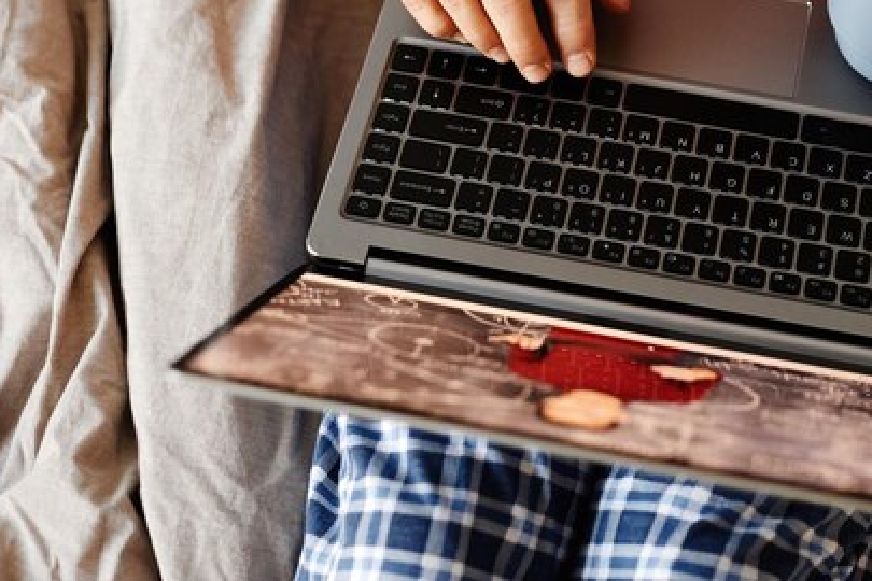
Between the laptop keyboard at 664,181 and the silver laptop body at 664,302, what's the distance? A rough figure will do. 0.06 metres.
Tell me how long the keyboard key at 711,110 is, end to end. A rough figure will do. 0.08 metres.
